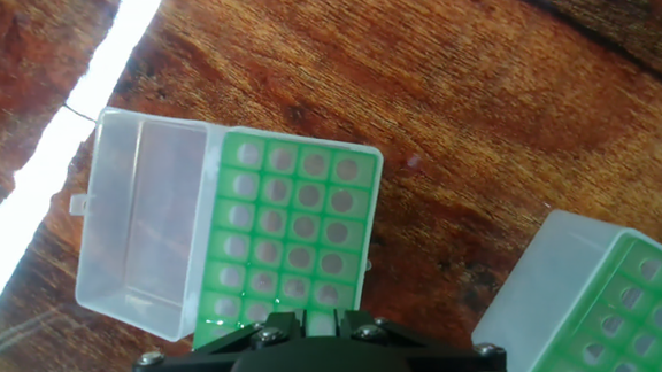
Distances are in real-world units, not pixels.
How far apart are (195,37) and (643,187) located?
0.353m

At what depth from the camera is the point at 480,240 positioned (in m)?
0.394

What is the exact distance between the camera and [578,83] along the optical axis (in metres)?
0.377

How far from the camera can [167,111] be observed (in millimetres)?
415

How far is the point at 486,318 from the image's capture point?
38.6 cm

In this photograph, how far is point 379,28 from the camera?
39.0 centimetres

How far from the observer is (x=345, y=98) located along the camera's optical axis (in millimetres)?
397

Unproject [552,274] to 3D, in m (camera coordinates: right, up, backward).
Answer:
(0.132, -0.053, -0.314)

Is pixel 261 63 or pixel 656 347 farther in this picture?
pixel 261 63

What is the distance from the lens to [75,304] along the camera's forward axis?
436 mm

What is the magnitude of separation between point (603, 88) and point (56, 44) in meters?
0.424

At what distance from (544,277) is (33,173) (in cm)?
39.9

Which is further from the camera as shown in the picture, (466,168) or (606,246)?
(466,168)

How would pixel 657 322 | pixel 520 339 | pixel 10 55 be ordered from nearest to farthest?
1. pixel 657 322
2. pixel 520 339
3. pixel 10 55

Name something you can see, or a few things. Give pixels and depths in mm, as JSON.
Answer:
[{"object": "grey box", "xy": [601, 311], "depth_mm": 259}]

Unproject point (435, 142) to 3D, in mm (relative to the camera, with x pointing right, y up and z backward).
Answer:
(79, 33, -392)

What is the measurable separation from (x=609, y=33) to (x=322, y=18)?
20.8cm

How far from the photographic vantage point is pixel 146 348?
43.2 centimetres
